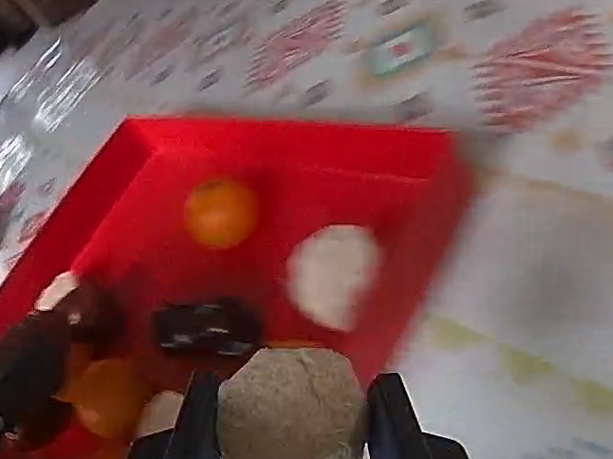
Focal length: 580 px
Q1. Give your best guess for how wide the orange @ column 222, row 205 is.
[A] 6.0cm
[B] 3.4cm
[C] 1.9cm
A1. B

Q2. Okay, the orange @ column 222, row 205 versus the pale round slice @ column 290, row 428: which one's closer to the camera?
[A] the pale round slice
[B] the orange
A2. A

